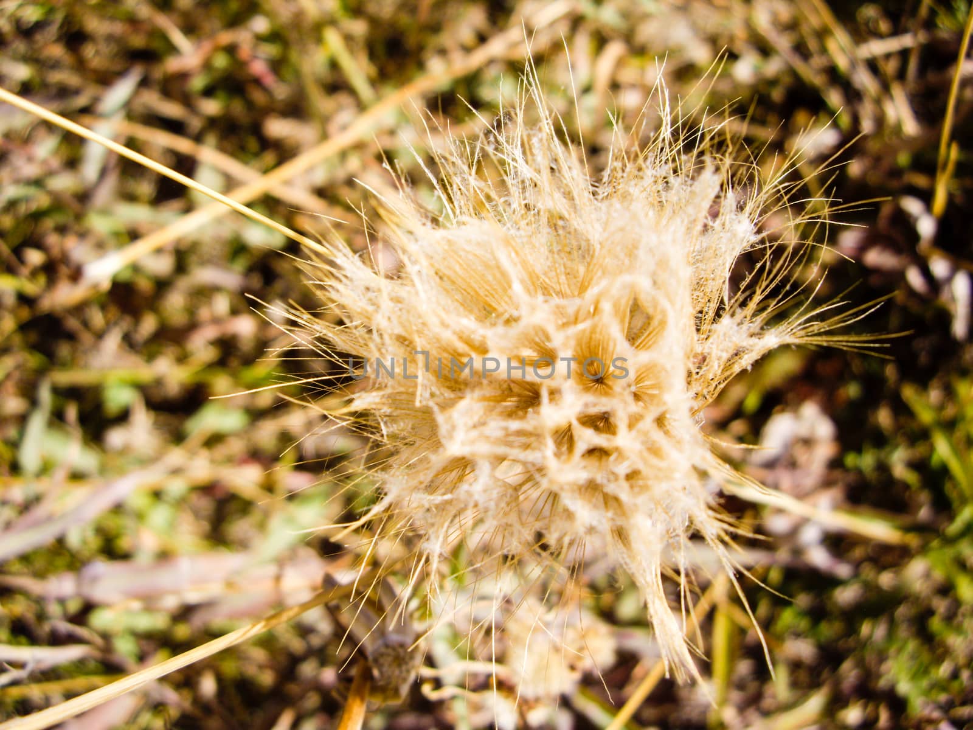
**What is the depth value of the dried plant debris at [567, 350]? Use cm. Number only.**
5.8

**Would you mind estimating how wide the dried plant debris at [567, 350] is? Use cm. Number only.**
4.3

